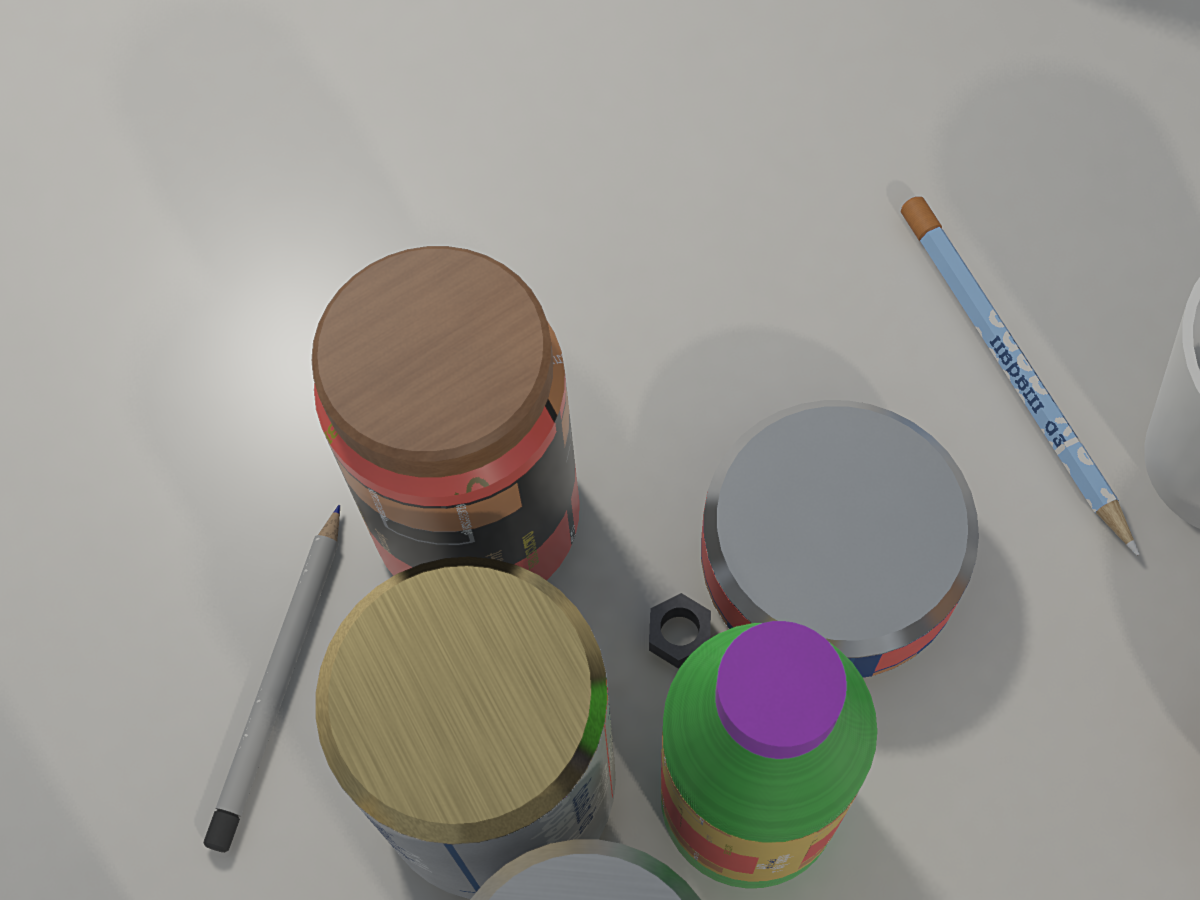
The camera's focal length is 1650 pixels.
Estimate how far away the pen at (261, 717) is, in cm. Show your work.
Real span ≈ 11.6 cm
Edges: (214, 849), (339, 505)
Apparent span = sqrt((339 - 214)^2 + (849 - 505)^2) = 366 px
Distance = focal length * real span / apparent span = 1650 * 11.6 / 366 = 52.3 cm
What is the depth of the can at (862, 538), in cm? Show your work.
Real span ≈ 8.4 cm
Edges: (710, 483), (970, 578)
Apparent span = sqrt((970 - 710)^2 + (578 - 483)^2) = 277 px
Distance = focal length * real span / apparent span = 1650 * 8.4 / 277 = 50.0 cm
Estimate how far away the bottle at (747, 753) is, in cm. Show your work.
Real span ≈ 5.3 cm
Edges: (662, 751), (872, 758)
Apparent span = sqrt((872 - 662)^2 + (758 - 751)^2) = 210 px
Distance = focal length * real span / apparent span = 1650 * 5.3 / 210 = 41.6 cm
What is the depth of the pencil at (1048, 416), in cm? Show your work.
Real span ≈ 14.6 cm
Edges: (909, 200), (1137, 554)
Apparent span = sqrt((1137 - 909)^2 + (554 - 200)^2) = 421 px
Distance = focal length * real span / apparent span = 1650 * 14.6 / 421 = 57.2 cm
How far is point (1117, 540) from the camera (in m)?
0.538
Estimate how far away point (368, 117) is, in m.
0.611
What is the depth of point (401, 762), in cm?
40.5
